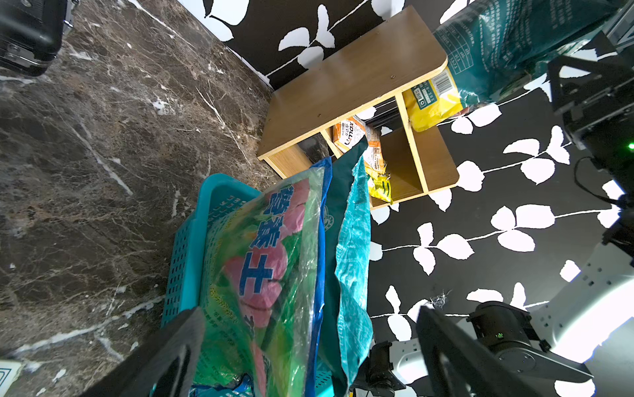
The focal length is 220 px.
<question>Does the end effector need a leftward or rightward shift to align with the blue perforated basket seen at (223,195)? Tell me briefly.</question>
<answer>Left!</answer>
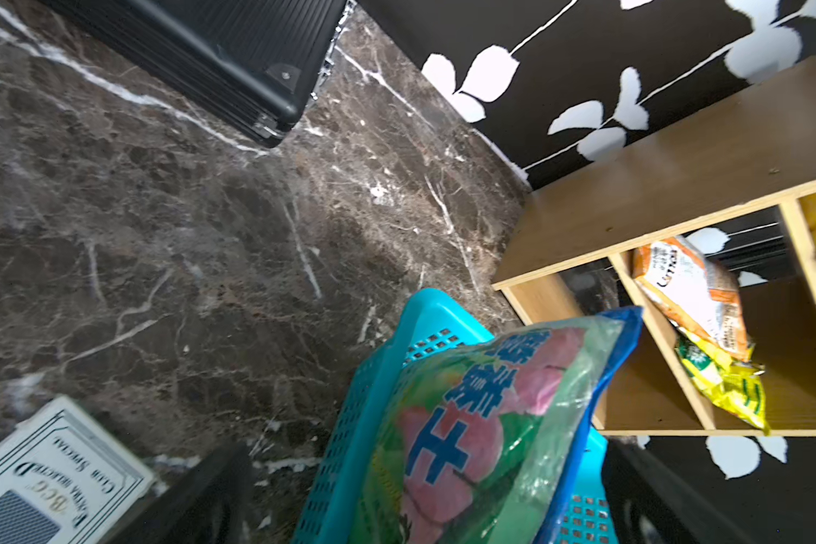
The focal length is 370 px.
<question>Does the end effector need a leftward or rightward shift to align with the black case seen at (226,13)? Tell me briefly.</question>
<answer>Left!</answer>
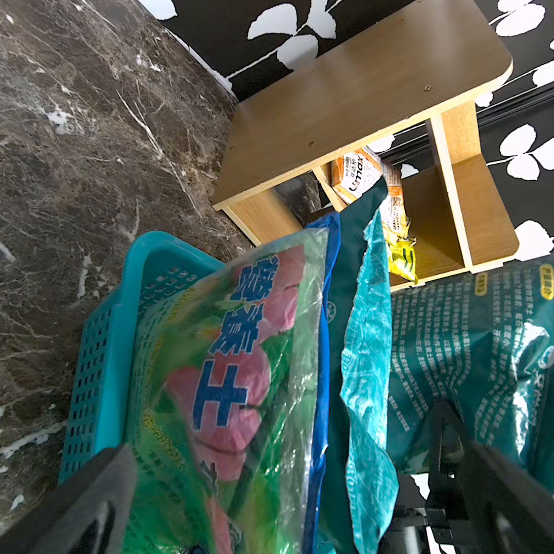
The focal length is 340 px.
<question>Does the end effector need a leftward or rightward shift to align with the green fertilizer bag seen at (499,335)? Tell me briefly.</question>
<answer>Right!</answer>
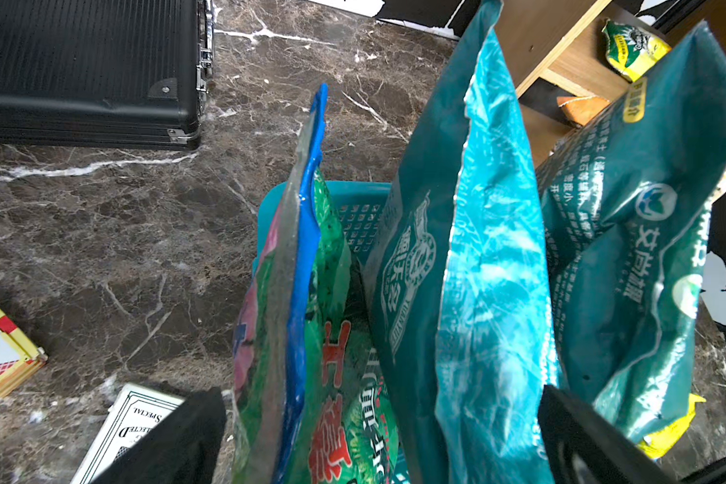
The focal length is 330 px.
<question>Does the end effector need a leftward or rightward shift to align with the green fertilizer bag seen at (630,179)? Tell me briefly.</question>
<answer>Right!</answer>
